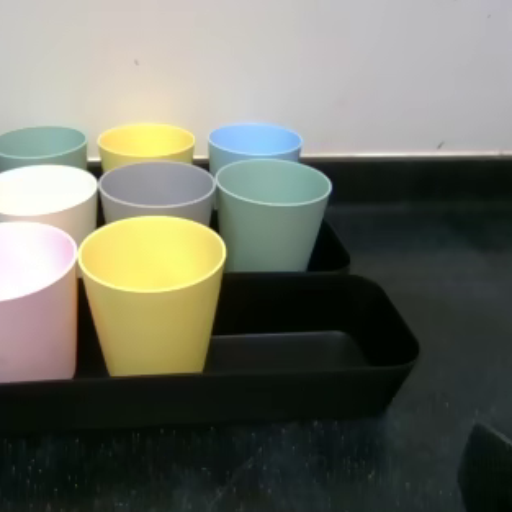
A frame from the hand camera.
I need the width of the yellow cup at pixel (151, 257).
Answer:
The span of the yellow cup at pixel (151, 257) from edge to edge is 6.2 cm.
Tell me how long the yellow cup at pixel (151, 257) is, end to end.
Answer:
The true length of the yellow cup at pixel (151, 257), not its pixel size, is 8.8 cm.
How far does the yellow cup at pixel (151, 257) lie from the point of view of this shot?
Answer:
The camera depth at the yellow cup at pixel (151, 257) is 31.0 cm.
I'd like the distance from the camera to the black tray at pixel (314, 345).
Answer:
Relative to the camera, the black tray at pixel (314, 345) sits at a depth of 34.2 cm.
